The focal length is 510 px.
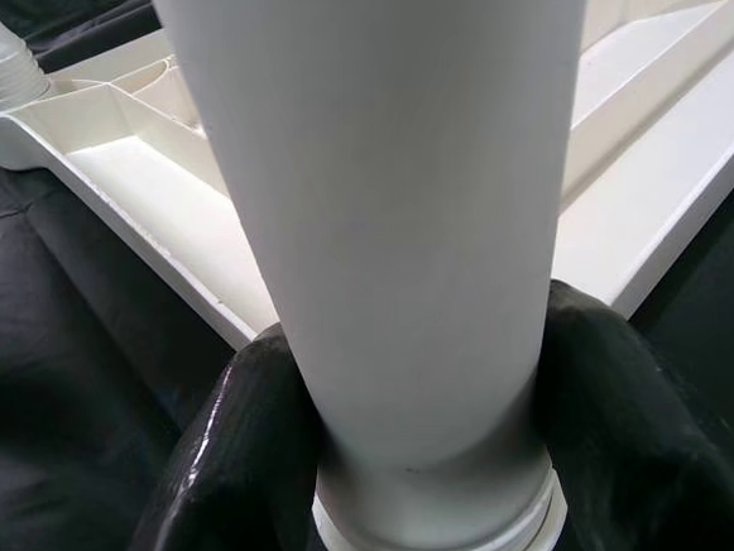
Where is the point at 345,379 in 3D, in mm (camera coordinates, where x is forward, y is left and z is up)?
(63, 3, -13)

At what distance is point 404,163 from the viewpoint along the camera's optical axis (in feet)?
0.16

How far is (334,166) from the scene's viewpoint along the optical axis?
0.166 ft

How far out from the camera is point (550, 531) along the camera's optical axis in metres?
0.08

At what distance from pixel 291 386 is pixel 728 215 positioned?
17.7 centimetres

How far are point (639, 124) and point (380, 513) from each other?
211mm

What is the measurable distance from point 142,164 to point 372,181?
29.1cm

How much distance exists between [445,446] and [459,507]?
0.01 metres

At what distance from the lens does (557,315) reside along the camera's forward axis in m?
0.07

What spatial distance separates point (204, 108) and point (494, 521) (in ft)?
0.23

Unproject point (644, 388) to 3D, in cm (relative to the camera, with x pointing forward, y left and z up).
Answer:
(5.9, -3.3, -1.3)

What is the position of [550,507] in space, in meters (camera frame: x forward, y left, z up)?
(0.087, -0.031, -0.040)

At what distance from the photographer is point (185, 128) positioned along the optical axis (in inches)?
11.44

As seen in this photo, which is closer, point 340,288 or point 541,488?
point 340,288

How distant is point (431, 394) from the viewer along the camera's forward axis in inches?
2.43

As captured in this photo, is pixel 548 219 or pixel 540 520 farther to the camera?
pixel 540 520

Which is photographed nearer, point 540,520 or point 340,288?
point 340,288

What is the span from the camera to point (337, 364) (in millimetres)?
62

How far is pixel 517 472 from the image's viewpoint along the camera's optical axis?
0.08m

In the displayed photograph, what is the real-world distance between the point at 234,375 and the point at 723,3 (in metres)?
0.30

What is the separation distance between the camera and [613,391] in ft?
0.20
